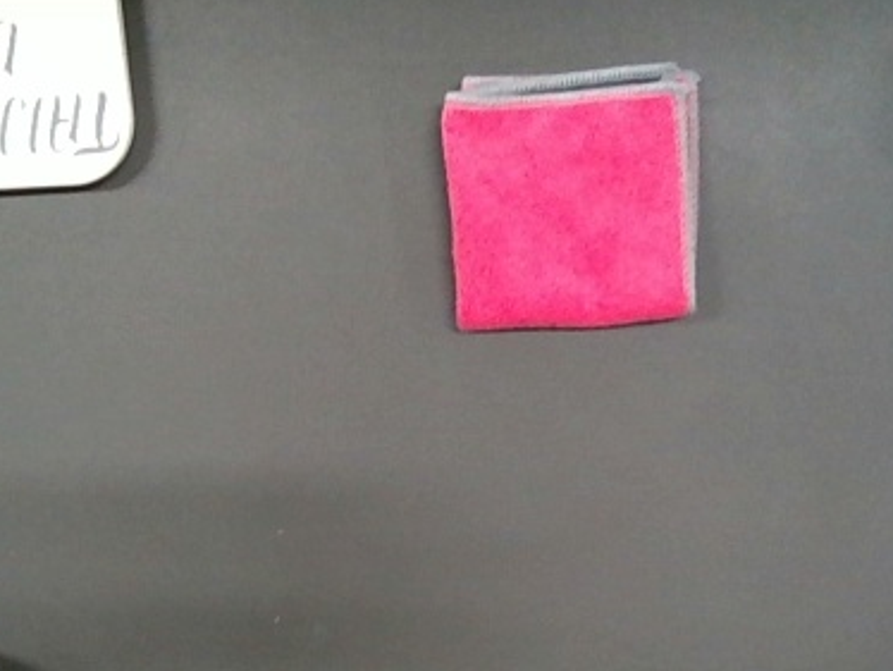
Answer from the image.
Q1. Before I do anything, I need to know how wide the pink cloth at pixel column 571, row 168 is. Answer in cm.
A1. 11.8

